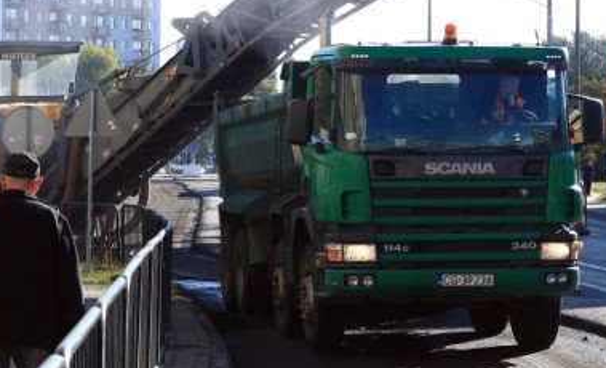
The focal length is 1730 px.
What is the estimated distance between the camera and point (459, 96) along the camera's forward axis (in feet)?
47.0

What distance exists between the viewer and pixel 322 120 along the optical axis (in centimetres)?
1452

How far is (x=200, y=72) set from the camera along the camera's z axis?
83.5ft

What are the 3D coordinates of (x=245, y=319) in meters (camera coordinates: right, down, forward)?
(-0.62, 1.45, 18.51)

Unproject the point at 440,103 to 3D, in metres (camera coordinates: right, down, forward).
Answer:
(1.13, -0.66, 14.27)

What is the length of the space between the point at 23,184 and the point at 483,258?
7210 mm

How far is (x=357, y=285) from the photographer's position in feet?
46.0

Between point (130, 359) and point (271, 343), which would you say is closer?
point (130, 359)

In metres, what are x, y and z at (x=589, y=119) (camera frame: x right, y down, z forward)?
(2.45, -0.55, 14.87)

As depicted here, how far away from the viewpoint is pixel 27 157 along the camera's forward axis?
7646mm

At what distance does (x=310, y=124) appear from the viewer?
47.7 feet

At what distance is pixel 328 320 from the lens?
1462 centimetres

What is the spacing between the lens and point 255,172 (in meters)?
18.4

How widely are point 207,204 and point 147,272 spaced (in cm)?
4561

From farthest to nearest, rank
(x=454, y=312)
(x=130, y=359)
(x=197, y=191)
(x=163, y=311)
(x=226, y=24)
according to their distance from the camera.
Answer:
(x=197, y=191) > (x=226, y=24) > (x=454, y=312) > (x=163, y=311) > (x=130, y=359)

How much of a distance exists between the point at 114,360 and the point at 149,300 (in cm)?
306

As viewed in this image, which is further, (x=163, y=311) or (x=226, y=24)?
(x=226, y=24)

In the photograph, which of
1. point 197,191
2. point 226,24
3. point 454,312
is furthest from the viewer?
point 197,191

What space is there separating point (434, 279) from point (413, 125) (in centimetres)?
127

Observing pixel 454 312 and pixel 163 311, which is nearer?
pixel 163 311

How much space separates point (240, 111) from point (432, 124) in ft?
18.0

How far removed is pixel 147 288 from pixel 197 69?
1537 cm

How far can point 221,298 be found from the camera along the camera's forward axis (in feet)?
70.0
